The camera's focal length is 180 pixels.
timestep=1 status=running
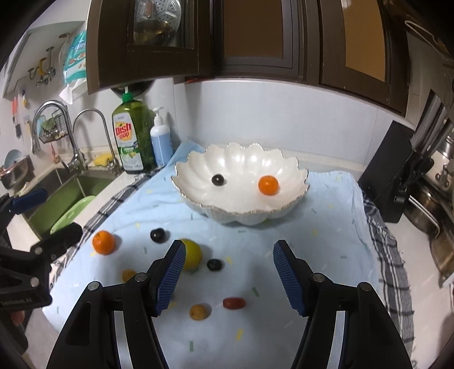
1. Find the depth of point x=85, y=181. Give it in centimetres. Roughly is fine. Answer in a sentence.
It's roughly 57 cm from the lens.
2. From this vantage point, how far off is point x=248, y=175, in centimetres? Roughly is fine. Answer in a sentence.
It's 44 cm away.
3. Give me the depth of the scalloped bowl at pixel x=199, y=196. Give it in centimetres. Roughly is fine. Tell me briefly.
About 37 cm.
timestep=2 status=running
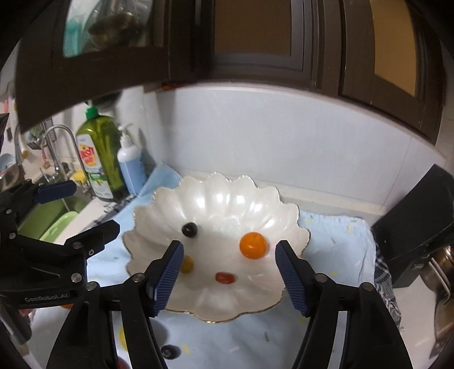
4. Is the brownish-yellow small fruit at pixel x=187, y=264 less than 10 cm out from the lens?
No.
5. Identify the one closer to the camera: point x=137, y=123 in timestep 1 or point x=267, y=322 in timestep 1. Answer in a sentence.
That's point x=267, y=322 in timestep 1.
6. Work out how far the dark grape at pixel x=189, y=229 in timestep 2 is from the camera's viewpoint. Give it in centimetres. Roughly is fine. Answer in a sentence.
It's about 30 cm away.
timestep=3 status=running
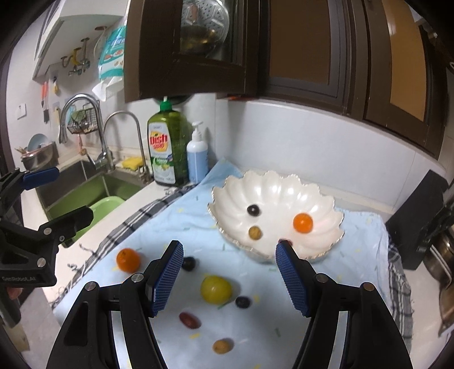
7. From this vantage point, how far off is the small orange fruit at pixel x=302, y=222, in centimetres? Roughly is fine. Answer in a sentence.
It's roughly 34 cm from the lens.
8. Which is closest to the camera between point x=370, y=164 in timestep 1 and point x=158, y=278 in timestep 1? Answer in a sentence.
Point x=158, y=278 in timestep 1 is closer.
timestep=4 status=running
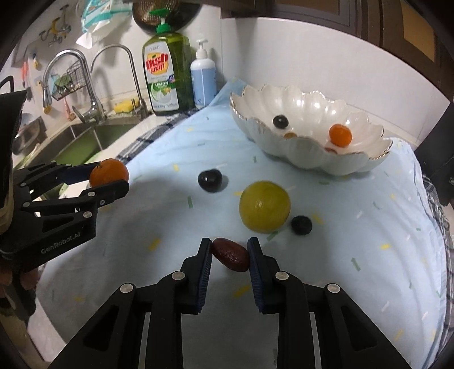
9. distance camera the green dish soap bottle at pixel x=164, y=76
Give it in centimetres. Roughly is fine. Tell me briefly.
About 31 cm from the camera.
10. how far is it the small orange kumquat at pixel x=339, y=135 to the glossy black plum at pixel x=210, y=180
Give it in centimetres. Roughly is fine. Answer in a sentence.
The distance is about 24 cm.
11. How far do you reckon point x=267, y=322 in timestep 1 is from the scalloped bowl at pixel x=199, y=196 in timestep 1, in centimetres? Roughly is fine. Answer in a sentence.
It comes to 27 cm.
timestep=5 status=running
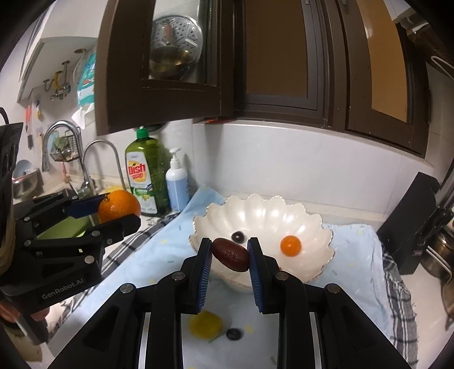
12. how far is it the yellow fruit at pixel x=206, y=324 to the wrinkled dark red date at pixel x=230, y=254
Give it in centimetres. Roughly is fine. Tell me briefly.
15 cm or so.
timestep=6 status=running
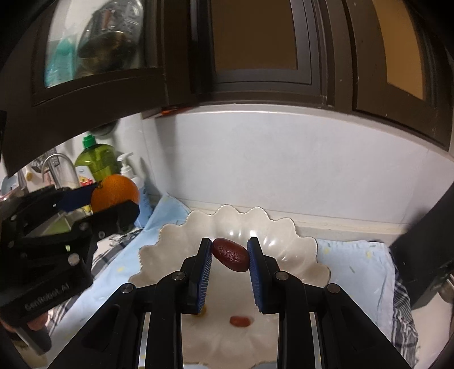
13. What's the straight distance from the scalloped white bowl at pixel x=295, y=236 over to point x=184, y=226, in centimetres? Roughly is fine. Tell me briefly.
Around 20 cm.
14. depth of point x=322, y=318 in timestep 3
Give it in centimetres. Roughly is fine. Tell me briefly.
Somewhere near 5 cm.
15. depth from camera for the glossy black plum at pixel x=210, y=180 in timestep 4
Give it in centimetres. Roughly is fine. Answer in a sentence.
Its depth is about 19 cm.
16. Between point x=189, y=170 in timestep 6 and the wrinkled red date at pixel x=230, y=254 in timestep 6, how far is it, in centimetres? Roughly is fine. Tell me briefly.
Somewhere around 26 cm.
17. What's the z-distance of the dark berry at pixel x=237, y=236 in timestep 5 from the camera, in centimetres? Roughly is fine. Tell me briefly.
Looks like 37 cm.
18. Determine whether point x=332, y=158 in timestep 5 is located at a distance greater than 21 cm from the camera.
Yes.
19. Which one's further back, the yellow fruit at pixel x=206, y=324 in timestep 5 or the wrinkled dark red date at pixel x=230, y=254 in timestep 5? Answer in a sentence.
The yellow fruit sits farther back.
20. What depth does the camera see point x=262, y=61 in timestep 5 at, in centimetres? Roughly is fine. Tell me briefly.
Around 43 cm.
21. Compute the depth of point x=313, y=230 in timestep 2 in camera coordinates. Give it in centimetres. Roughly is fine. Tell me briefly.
Depth: 32 cm.
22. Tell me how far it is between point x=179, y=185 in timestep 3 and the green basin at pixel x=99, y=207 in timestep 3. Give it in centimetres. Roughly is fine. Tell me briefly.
Close to 44 cm.
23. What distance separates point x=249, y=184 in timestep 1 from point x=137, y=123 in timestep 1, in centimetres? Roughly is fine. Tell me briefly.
Straight line: 34 cm.
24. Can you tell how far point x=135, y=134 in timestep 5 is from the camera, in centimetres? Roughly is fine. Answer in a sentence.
Its depth is about 50 cm.
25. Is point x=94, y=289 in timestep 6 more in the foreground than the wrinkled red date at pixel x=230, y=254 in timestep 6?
No.
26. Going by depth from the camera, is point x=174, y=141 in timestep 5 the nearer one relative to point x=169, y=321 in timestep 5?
No.
